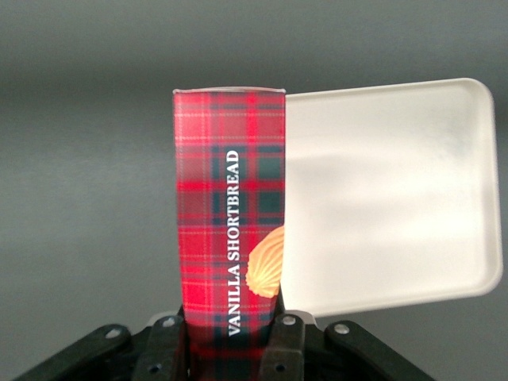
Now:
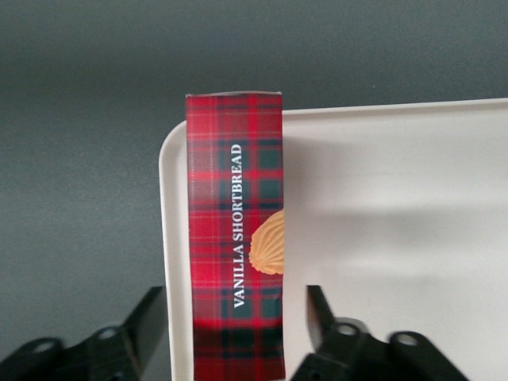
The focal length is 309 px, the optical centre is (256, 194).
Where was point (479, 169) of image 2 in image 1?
[373, 129]
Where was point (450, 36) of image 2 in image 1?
[352, 47]
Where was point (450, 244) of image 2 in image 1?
[357, 176]
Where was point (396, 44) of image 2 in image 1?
[320, 52]
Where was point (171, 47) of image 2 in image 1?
[176, 59]
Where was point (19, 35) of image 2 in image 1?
[76, 55]
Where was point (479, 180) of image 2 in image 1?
[373, 136]
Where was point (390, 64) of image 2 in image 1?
[317, 65]
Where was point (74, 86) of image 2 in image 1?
[114, 87]
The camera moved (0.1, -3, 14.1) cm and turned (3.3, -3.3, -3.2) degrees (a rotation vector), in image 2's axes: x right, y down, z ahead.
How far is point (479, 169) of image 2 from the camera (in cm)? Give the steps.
In image 1: (373, 129)
Lens distortion: small
With the camera's turn undone = (373, 129) rotated by (-3.3, 3.3, 3.2) degrees = (396, 153)
Disparity in x = 396 - 479 = -83 px
Pixels from centre = 396 - 256 = 140 px
Depth = (focal length * move right - pixels from centre * move ahead) / disparity = (309 * 0.1 - 140 * 14.1) / (-83) = (30.9 - 1974) / (-83) = -1943.1 / (-83) = 23.4 cm
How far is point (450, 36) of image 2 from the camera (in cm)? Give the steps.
In image 1: (352, 47)
Lens distortion: small
With the camera's turn undone = (352, 47) rotated by (-3.3, 3.3, 3.2) degrees = (377, 72)
Disparity in x = 377 - 450 = -73 px
Pixels from centre = 377 - 256 = 121 px
Depth = (focal length * move right - pixels from centre * move ahead) / disparity = (309 * 0.1 - 121 * 14.1) / (-73) = (30.9 - 1706.1) / (-73) = -1675.2 / (-73) = 22.9 cm
